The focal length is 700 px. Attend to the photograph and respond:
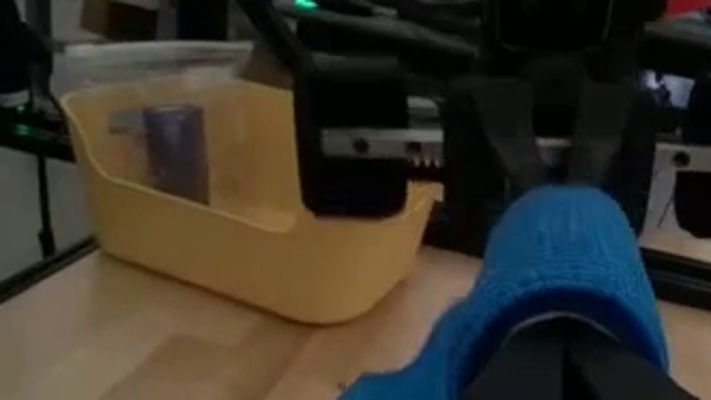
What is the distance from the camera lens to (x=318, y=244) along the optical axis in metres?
0.484

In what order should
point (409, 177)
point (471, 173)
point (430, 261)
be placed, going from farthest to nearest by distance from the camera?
point (430, 261), point (409, 177), point (471, 173)

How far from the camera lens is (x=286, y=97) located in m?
0.658

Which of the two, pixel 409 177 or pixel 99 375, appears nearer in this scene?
pixel 409 177

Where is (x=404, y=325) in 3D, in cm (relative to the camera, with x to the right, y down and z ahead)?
(3.9, 9.6, 53.2)

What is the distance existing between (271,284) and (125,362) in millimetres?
105

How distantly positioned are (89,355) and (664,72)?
0.814 meters

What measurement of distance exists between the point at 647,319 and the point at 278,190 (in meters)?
0.601

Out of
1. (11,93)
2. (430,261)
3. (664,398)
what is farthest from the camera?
(11,93)

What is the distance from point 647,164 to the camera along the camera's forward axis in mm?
232

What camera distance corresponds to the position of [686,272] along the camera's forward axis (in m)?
0.643

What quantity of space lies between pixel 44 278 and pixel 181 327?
12.0cm

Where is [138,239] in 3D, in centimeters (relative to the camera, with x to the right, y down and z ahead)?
(-15.8, 3.1, 56.2)

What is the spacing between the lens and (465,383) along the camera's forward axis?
0.096m

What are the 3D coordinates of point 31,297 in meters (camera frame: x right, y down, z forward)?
(-0.220, 0.069, 0.531)

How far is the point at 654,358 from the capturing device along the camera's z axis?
8.9 cm

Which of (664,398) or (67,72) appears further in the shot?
(67,72)

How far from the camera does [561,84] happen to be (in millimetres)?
252

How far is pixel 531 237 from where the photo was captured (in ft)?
0.370

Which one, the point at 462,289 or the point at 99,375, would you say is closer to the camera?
the point at 99,375

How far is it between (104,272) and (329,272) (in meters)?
0.186

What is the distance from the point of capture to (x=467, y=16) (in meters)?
1.089

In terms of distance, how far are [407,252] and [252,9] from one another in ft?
0.886
